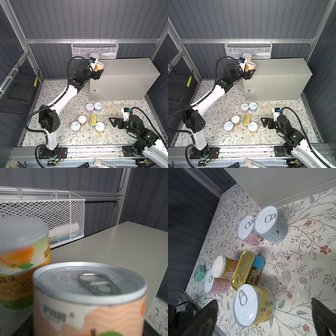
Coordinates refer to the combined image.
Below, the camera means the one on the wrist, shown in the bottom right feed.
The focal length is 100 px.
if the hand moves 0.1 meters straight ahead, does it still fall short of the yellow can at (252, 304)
No.
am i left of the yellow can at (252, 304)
No.
